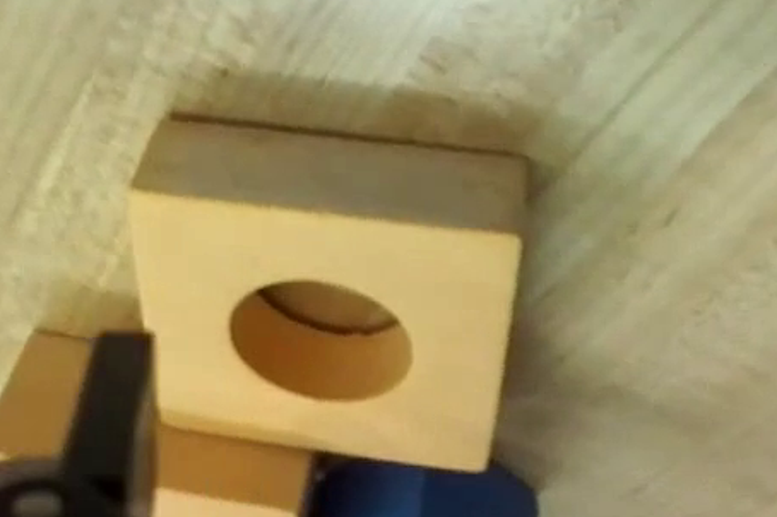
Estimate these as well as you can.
If the camera pans steadily, which direction, left or right, makes the orange block at column 228, row 500 drop out of view soonest? -> right
Turn the image upside down: which of the plain yellow block at column 327, row 243 or the orange block at column 228, row 500 would now appear higher? -> the orange block
In a left-to-right mirrored copy of this picture, which half holds the orange block at column 228, row 500: right or left? -> right
